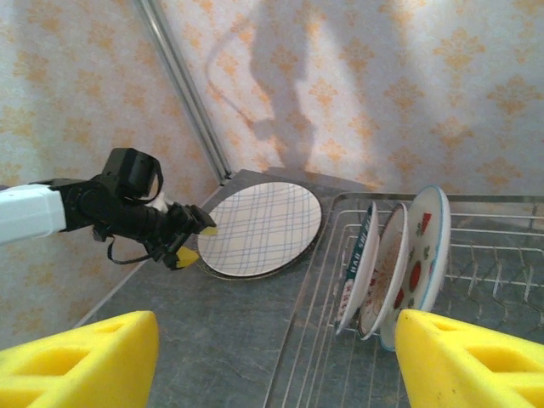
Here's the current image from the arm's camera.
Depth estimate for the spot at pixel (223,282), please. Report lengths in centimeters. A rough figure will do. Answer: It's 61 centimeters away.
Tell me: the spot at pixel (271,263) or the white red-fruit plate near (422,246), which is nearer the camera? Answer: I'd say the white red-fruit plate near (422,246).
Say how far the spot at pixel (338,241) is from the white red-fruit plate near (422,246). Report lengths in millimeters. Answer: ~220 millimeters
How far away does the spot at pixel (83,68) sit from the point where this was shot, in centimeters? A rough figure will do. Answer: Close to 61 centimeters.
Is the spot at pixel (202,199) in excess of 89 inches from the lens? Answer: No
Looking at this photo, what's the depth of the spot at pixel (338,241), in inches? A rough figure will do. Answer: The camera is 24 inches from the spot at pixel (338,241).
